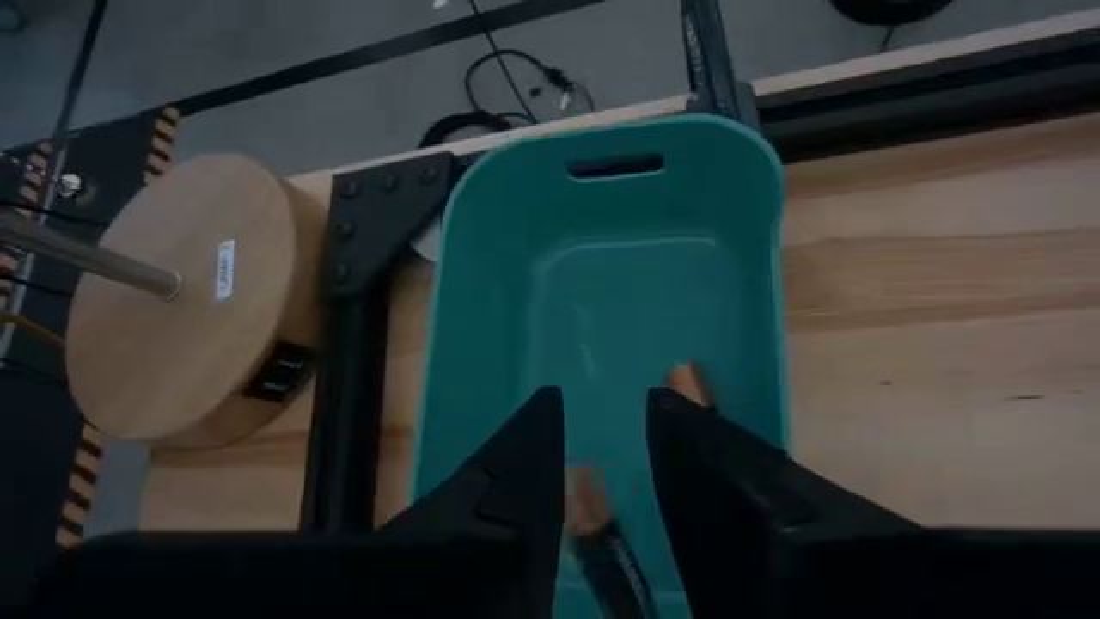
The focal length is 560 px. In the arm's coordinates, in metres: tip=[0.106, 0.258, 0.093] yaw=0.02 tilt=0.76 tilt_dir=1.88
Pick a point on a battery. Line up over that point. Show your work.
Battery: pixel (592, 504)
Spot straight below the gripper: (654, 462)
Error right in the image ≈ -0.021 m
Error up in the image ≈ -0.014 m
Image right, in the arm's axes = (cos(yaw), sin(yaw)) = (cos(0.02), sin(0.02)) = (1.000, 0.020)
Image up, in the arm's axes = (-sin(yaw), cos(yaw)) = (-0.020, 1.000)
Move = error right × image right + error up × image up = -0.021 × (1.000, 0.020) + (-0.014) × (-0.020, 1.000) = (-0.021, -0.014) m
Target = tip + move = (0.106, 0.258) + (-0.021, -0.014) = (0.085, 0.244) m
Distance to move = √((-0.021)² + (-0.014)²) = 0.025 m
Already lined up (within 0.02 m)? 0.025 ≥ 0.02, so no
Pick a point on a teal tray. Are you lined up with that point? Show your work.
Teal tray: pixel (600, 258)
Spot straight below the gripper: (654, 462)
Error right in the image ≈ -0.015 m
Error up in the image ≈ 0.079 m
Image right, in the arm's axes = (cos(yaw), sin(yaw)) = (cos(0.02), sin(0.02)) = (1.000, 0.020)
Image up, in the arm's axes = (-sin(yaw), cos(yaw)) = (-0.020, 1.000)
Move = error right × image right + error up × image up = -0.015 × (1.000, 0.020) + 0.079 × (-0.020, 1.000) = (-0.017, 0.079) m
Target = tip + move = (0.106, 0.258) + (-0.017, 0.079) = (0.089, 0.337) m
Distance to move = √((-0.017)² + 0.079²) = 0.081 m
Lined up (within 0.02 m)? 0.081 ≥ 0.02, so no
